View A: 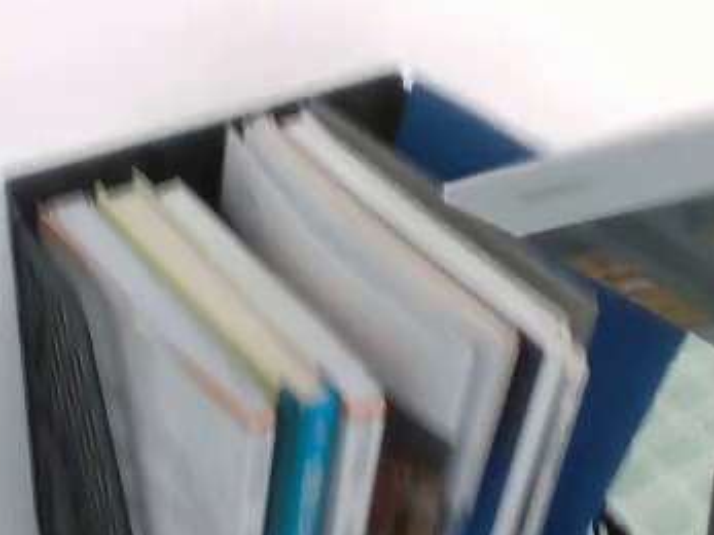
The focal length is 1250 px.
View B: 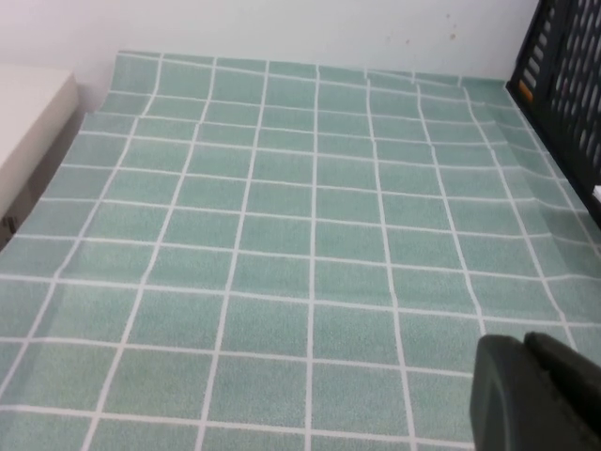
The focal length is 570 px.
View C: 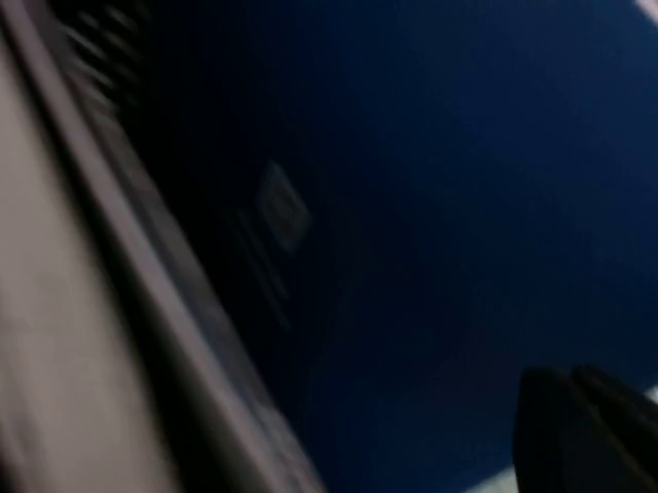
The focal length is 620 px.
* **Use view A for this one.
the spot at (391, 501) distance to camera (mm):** 588
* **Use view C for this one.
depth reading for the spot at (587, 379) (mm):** 106
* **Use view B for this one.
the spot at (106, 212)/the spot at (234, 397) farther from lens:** spot at (106, 212)
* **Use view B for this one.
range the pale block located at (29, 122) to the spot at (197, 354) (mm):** 275
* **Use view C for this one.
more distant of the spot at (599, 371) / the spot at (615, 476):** spot at (599, 371)
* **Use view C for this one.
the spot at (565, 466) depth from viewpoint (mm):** 81
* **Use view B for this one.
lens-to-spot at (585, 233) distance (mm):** 431
